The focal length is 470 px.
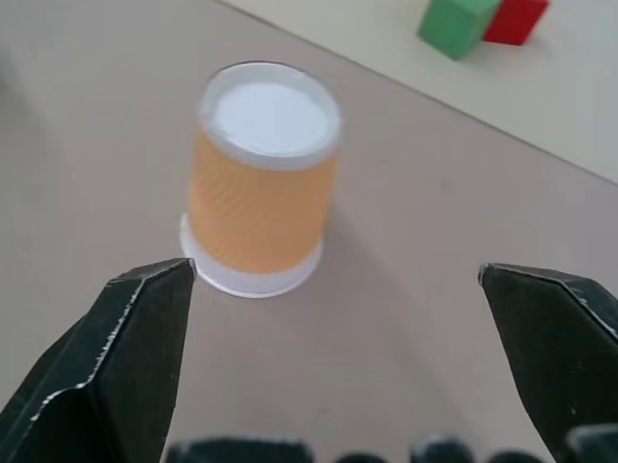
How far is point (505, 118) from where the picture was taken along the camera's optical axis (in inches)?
13.51

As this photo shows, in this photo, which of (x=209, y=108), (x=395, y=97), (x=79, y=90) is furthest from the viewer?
(x=395, y=97)

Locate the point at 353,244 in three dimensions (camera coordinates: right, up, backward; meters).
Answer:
(0.023, -0.007, -0.248)

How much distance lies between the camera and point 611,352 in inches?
2.51

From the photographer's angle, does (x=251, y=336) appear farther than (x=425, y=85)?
No

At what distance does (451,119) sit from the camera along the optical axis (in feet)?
1.078

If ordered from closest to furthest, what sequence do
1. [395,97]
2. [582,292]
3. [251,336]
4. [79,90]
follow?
[582,292]
[251,336]
[79,90]
[395,97]

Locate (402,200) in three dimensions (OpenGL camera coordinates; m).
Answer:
(0.054, 0.018, -0.273)

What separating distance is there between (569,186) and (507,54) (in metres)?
0.141

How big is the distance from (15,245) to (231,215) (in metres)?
0.104

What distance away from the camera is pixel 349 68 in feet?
1.105

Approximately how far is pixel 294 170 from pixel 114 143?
0.135 metres

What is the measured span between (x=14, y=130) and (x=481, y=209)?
26.6 centimetres

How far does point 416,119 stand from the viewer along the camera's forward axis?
0.320 meters

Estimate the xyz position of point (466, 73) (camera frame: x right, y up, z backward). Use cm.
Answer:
(12.1, 12.2, -36.4)

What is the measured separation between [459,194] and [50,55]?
0.856 ft

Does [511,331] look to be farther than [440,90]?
No

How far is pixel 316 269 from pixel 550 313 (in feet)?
0.526

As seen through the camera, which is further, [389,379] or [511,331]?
[389,379]

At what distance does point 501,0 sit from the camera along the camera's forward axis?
35.5 cm

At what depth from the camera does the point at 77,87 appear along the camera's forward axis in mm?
271

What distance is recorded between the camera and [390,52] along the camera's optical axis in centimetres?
35.9

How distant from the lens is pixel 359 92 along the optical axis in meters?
0.324
